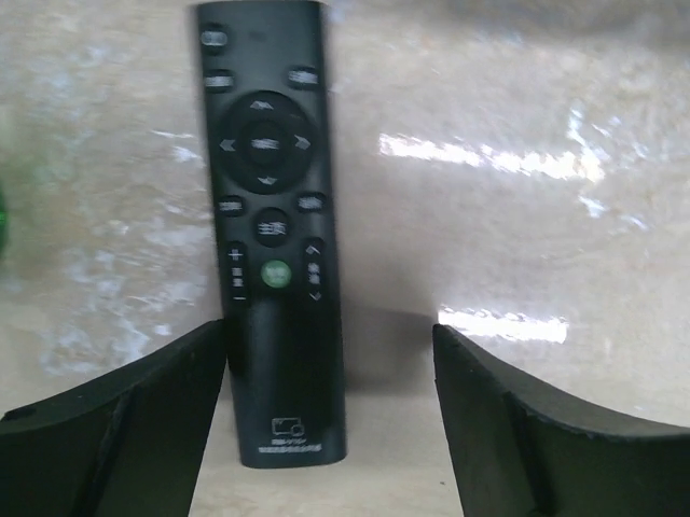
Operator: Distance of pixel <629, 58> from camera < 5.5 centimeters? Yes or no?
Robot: no
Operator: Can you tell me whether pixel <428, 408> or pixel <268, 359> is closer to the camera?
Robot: pixel <268, 359>
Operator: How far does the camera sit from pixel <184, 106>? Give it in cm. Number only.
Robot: 13.4
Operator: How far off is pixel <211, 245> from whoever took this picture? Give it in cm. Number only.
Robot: 14.4
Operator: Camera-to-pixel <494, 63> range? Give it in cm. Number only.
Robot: 13.4
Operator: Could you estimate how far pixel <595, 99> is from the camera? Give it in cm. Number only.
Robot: 13.8
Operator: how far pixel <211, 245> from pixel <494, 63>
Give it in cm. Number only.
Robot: 11.1
